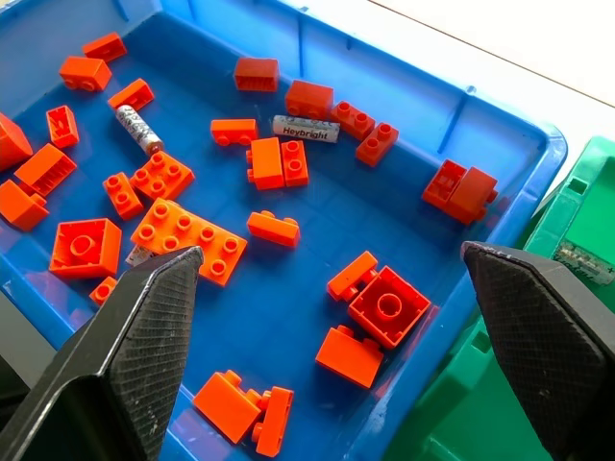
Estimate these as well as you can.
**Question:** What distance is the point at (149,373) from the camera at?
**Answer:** 68 mm

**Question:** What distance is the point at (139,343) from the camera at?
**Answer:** 65 mm

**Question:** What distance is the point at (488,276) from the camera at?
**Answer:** 90 mm

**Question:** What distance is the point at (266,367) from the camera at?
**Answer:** 200 mm

